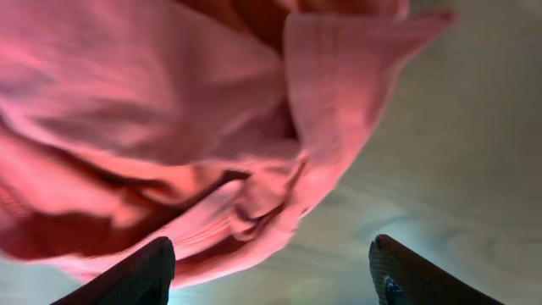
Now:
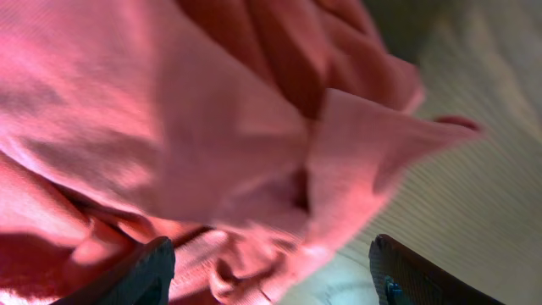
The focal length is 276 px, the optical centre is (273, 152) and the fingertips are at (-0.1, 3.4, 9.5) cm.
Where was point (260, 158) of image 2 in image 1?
[242, 99]
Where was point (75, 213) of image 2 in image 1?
[105, 187]
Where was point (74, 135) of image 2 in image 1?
[71, 108]
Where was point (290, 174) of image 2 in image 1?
[274, 108]
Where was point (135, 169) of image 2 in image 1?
[130, 130]
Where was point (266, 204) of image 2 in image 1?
[256, 139]
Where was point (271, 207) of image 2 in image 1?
[261, 141]
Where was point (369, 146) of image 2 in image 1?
[342, 61]
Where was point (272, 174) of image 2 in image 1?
[256, 111]
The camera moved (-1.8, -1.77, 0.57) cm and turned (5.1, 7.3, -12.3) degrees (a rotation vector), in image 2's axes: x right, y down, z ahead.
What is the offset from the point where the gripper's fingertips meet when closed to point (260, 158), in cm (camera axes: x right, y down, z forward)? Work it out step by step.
Same point in image 1: (242, 99)
Lens distortion: small
With the camera's turn undone = (242, 99) rotated by (-5.1, -7.3, 12.3) degrees = (216, 114)
Disparity in x = 216 - 260 = -44 px
Pixels from centre = 216 - 273 = -57 px
Depth = (focal length × move right - pixels from centre × move ahead) / disparity = (276 × (-1.8) - (-57) × 0.57) / (-44) = (-496.8 - (-32.49)) / (-44) = -464.31 / (-44) = 10.6 cm
Right of the camera = (x - centre x) × depth / focal length = (260 - 273) × 10.6 / 276 = -0.5 cm
Down from the camera = (y - centre y) × depth / focal length = (158 - 152) × 10.6 / 276 = 0.2 cm
From the fingertips = (right, down, depth) - fingertips = (-0.5, 0.2, 10.6) - (-0.1, 3.4, 9.5) = (-0.4, -3.2, 1.1) cm
Would closing now pinch that exact spot? no
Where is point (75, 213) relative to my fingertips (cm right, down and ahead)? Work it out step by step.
Same point in image 1: (105, 187)
Lens distortion: small
With the camera's turn undone = (105, 187) rotated by (-5.1, -7.3, 12.3) degrees = (44, 172)
Disparity in y = 172 - 213 = -41 px
Pixels from centre = 172 - 152 = 20 px
Depth = (focal length × move down - pixels from centre × move ahead) / disparity = (276 × (-1.77) - 20 × 0.57) / (-41) = (-488.52 - 11.4) / (-41) = -499.92 / (-41) = 12.2 cm
Right of the camera = (x - centre x) × depth / focal length = (75 - 273) × 12.2 / 276 = -8.8 cm
Down from the camera = (y - centre y) × depth / focal length = (213 - 152) × 12.2 / 276 = 2.7 cm
From the fingertips = (right, down, depth) - fingertips = (-8.8, 2.7, 12.2) - (-0.1, 3.4, 9.5) = (-8.7, -0.7, 2.7) cm
Would closing now pinch that exact spot? no
